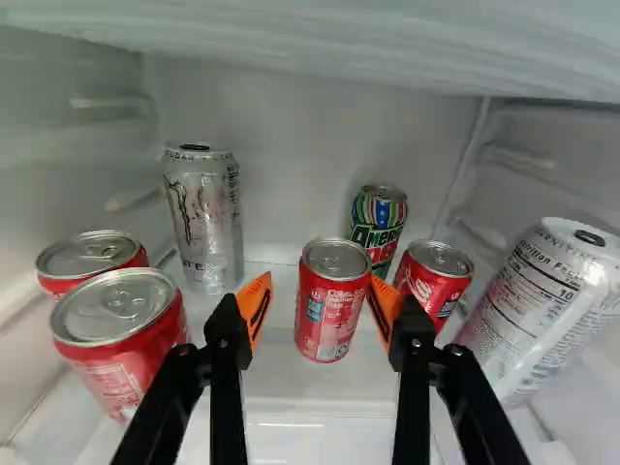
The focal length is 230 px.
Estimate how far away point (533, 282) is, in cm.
13.9
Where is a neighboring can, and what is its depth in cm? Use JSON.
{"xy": [438, 274], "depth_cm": 18.1}
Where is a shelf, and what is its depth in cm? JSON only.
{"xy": [272, 372], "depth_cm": 20.8}
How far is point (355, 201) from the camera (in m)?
0.272
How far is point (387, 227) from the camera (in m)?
0.257
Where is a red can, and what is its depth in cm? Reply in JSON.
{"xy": [331, 314], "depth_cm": 17.4}
